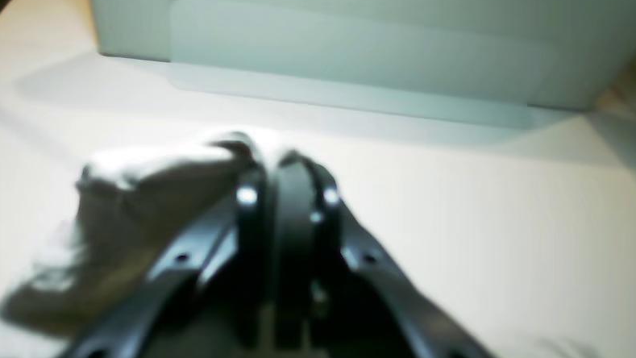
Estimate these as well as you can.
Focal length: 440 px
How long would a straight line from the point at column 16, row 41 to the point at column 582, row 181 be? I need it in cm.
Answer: ~79.9 centimetres
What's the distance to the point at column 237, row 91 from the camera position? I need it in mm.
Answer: About 603 millimetres.
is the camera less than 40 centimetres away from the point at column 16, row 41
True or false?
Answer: false
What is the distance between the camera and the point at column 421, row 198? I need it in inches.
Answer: Its depth is about 20.5 inches.
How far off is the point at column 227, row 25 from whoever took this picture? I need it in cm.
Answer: The depth is 59.5 centimetres.
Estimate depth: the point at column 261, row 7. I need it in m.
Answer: Maybe 0.579 metres.
